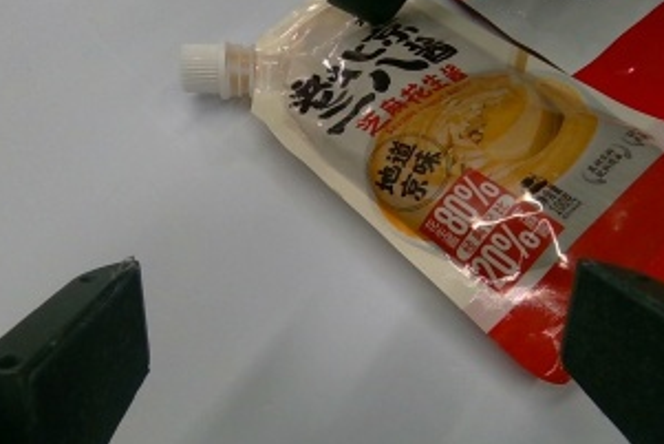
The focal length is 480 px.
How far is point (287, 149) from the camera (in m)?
0.16
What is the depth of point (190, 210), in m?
0.16
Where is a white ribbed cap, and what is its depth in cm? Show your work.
Location: (215, 65)
Endpoints: (181, 71), (252, 71)
Size in the image = 252 - 181 = 71 px
True size: about 2.6 cm
Depth = focal length * true size / size in the image = 480 * 2.6 / 71 = 17.6 cm
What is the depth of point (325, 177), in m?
0.15
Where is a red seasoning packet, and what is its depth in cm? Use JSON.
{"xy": [508, 173], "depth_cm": 13.1}
